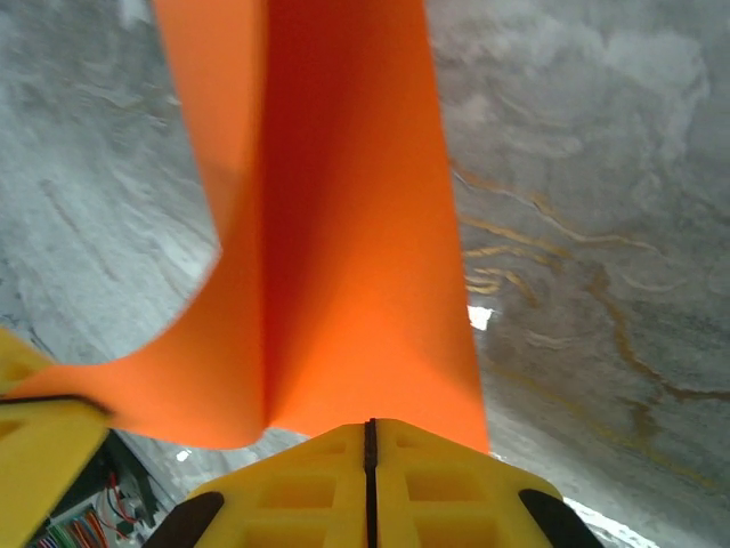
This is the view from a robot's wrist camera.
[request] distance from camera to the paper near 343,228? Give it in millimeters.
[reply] 112 mm
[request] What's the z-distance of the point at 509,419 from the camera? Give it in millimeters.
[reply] 97 mm
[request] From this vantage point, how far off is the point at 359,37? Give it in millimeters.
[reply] 92 mm
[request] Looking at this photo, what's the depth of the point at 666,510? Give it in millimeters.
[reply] 79 mm
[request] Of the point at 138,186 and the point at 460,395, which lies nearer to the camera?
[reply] The point at 460,395
